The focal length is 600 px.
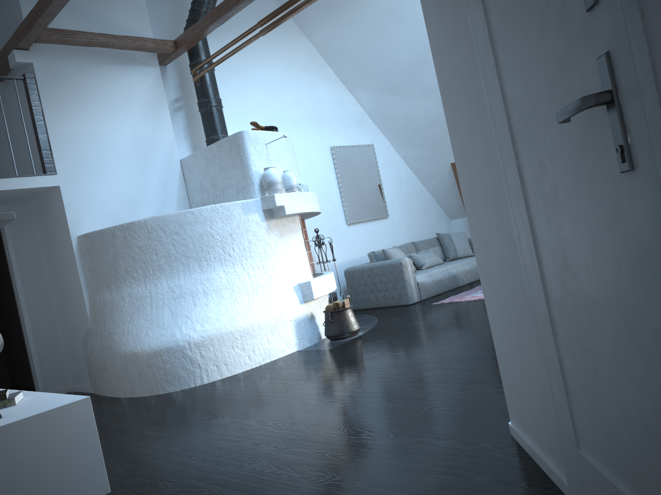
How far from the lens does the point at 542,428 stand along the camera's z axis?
211cm

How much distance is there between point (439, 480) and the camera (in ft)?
7.47

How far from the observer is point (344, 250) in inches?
347

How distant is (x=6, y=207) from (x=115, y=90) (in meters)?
1.72

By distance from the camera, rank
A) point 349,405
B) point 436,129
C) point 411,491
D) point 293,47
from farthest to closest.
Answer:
point 436,129 → point 293,47 → point 349,405 → point 411,491

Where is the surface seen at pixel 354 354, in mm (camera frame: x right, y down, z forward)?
(203, 929, 5143)

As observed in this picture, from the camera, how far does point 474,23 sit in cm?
184

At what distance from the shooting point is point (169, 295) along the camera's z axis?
5560 millimetres

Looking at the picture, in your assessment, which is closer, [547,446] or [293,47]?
[547,446]

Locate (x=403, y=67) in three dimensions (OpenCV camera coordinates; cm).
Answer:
(105, -260, 862)

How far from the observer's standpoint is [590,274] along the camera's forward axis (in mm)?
1372

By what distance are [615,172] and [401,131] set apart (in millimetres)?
8664

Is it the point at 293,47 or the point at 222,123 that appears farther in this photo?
the point at 293,47

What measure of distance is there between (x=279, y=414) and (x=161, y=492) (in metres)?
1.05

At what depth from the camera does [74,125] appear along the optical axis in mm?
6106

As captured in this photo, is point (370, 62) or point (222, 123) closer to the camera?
point (222, 123)

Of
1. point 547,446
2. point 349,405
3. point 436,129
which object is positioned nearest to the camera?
point 547,446

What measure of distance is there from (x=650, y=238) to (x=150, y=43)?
253 inches

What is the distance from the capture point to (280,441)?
10.4 feet

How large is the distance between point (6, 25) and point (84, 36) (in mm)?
953

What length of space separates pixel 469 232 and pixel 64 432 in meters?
8.73

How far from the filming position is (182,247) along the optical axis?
18.6 ft

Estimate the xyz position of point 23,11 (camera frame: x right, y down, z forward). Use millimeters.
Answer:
(-3041, -2341, 5920)
